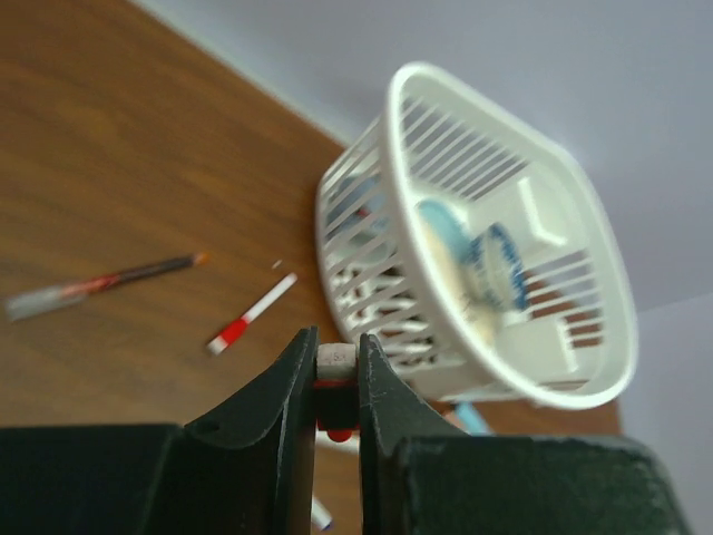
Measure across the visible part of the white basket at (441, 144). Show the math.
Physical size ≈ 39.8 cm
Opposite edges: (336, 161), (633, 370)
Size in pixels = √((633 − 336)² + (370 − 161)²) = 363 px
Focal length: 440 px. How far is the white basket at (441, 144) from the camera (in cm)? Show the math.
Distance = focal length × physical size / size in pixels = 440 × 39.8 / 363 = 48.2 cm
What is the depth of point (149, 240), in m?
0.357
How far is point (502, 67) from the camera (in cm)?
47.9
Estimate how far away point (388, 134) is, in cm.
34.7
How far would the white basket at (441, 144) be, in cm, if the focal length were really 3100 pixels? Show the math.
Distance = focal length × physical size / size in pixels = 3100 × 39.8 / 363 = 339.9 cm
